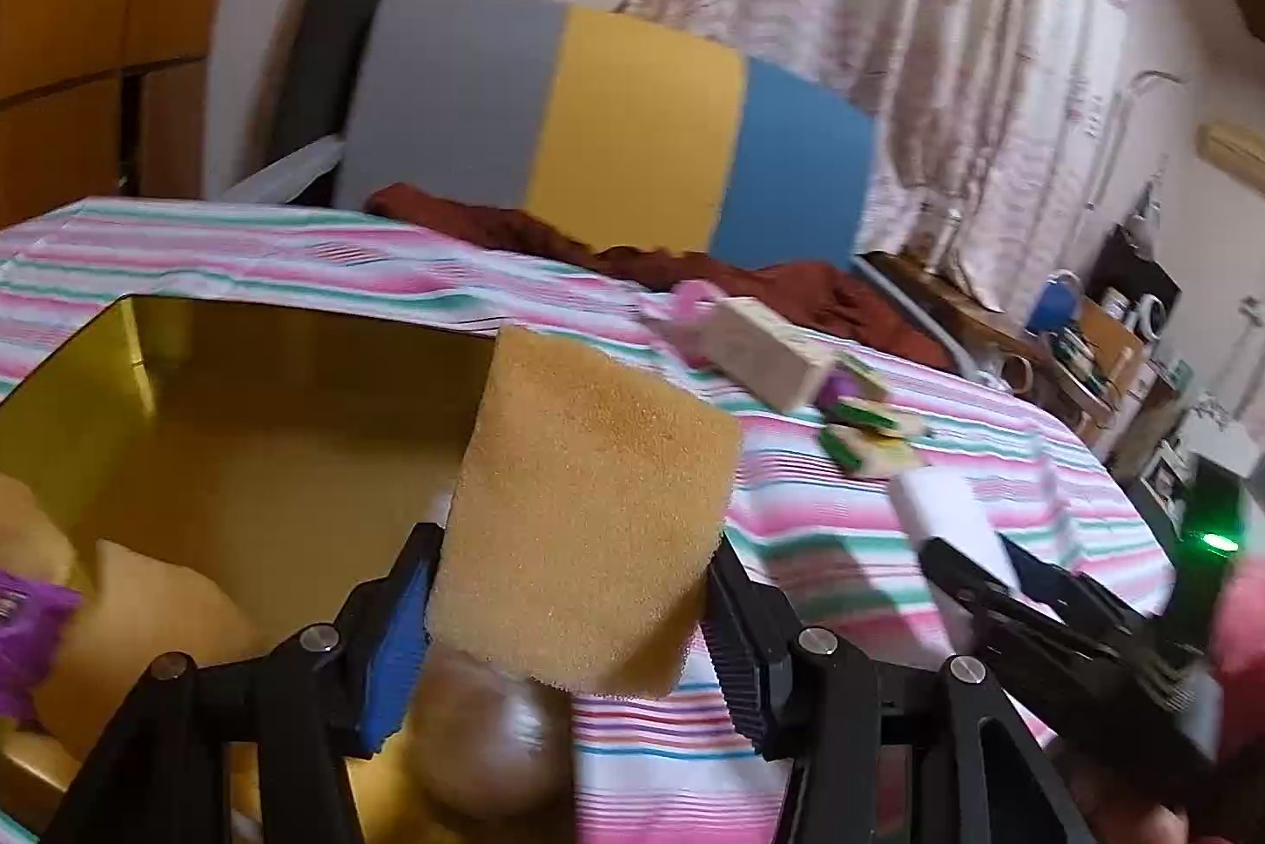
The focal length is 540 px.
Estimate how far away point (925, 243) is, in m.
1.201
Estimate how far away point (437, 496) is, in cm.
25.6
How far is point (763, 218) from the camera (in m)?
1.031
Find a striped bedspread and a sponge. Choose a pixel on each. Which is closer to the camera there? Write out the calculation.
Striped bedspread: pixel (678, 804), depth ≈ 14.4 cm
Sponge: pixel (595, 477), depth ≈ 10.5 cm
Compare the depths: 10.5 < 14.4
Closer to the camera: sponge
